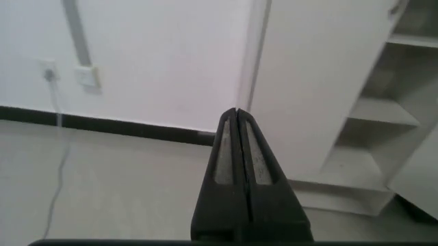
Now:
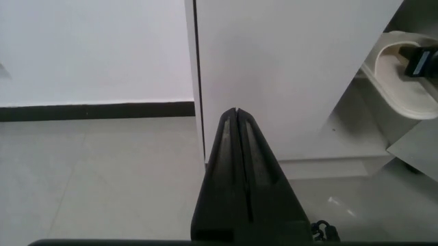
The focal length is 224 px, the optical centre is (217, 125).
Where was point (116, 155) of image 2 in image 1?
[161, 165]
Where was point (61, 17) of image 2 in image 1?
[156, 59]
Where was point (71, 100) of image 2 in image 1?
[136, 118]
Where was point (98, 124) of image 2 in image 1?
[149, 141]
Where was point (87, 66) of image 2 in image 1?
[159, 94]
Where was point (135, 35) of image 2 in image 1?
[200, 77]
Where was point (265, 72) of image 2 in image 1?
[295, 100]
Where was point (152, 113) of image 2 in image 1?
[194, 138]
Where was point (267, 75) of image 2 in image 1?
[296, 103]
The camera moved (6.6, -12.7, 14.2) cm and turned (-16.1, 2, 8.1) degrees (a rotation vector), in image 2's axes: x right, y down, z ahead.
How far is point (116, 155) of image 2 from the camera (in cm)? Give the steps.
In image 1: (161, 165)
Lens distortion: small
Without the rotation = (161, 165) rotated by (16.1, -2, -8.1) degrees = (155, 110)
Disparity in y = 110 - 155 = -45 px
Pixels from centre = 110 - 125 = -15 px
Depth = (focal length * move down - pixels from centre * move ahead) / disparity = (224 * (-12.7) - (-15) * 14.2) / (-45) = (-2844.8 - (-213)) / (-45) = -2631.8 / (-45) = 58.5 cm
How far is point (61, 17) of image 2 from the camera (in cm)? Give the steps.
In image 1: (156, 59)
Lens distortion: small
Without the rotation = (156, 59) rotated by (16.1, -2, -8.1) degrees = (124, -7)
Disparity in x = 124 - 61 = 63 px
Pixels from centre = 124 - 217 = -93 px
Depth = (focal length * move right - pixels from centre * move ahead) / disparity = (224 * 6.6 - (-93) * 14.2) / 63 = (1478.4 - (-1320.6)) / 63 = 2799 / 63 = 44.4 cm
